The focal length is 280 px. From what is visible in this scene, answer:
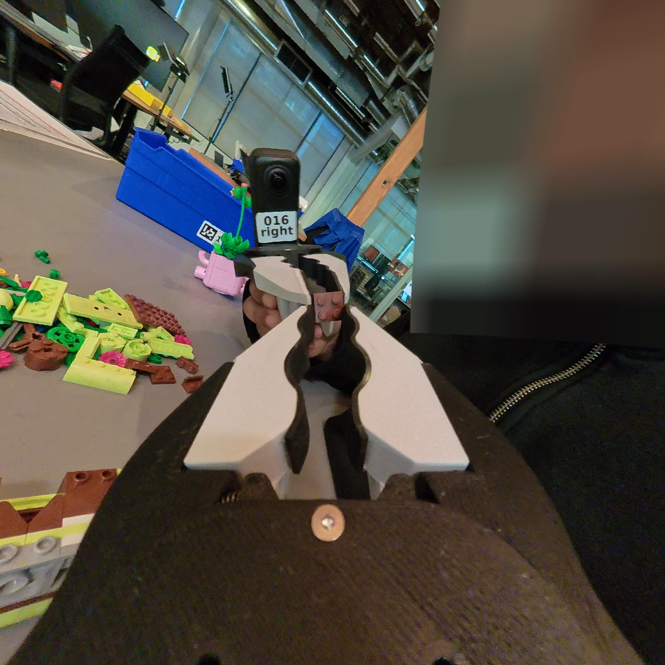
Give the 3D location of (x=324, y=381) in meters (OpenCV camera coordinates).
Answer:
(-0.011, 0.066, 0.379)

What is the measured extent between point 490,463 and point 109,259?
0.357 m

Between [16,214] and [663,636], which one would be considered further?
[16,214]

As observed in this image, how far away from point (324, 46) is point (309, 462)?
5856 mm

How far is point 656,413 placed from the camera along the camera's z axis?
138 millimetres

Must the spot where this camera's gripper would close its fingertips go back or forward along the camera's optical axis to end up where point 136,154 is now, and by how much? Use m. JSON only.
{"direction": "forward", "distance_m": 0.235}

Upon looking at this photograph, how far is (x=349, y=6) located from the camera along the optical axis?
10.769 feet

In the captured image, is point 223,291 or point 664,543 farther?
point 223,291

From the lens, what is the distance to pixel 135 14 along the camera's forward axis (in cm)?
389.6

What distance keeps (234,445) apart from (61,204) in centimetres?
40.0

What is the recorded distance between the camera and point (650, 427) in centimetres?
13.6

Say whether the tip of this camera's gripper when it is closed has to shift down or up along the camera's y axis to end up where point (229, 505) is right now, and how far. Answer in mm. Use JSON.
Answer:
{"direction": "down", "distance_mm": 47}

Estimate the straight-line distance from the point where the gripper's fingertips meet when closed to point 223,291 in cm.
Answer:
27.3

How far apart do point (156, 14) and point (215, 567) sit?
21.583 ft

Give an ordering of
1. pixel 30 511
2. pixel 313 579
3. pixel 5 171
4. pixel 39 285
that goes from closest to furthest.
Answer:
pixel 313 579
pixel 30 511
pixel 39 285
pixel 5 171

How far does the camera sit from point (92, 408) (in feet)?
0.518

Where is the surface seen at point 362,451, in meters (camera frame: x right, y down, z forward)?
(0.008, 0.031, 0.072)

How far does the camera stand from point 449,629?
3.9 cm

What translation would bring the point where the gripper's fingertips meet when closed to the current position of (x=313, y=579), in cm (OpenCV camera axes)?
(-0.3, 5.3, -10.9)

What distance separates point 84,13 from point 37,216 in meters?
6.035

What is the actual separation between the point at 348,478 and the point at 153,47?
20.994 ft

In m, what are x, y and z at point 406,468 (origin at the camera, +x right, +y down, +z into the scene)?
(0.017, 0.031, 0.064)

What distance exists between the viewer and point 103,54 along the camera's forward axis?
1464 millimetres

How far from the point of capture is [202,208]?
44.7 cm

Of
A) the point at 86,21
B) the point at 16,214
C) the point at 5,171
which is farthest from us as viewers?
the point at 86,21

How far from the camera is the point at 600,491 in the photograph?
133mm

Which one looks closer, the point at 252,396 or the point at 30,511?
the point at 252,396
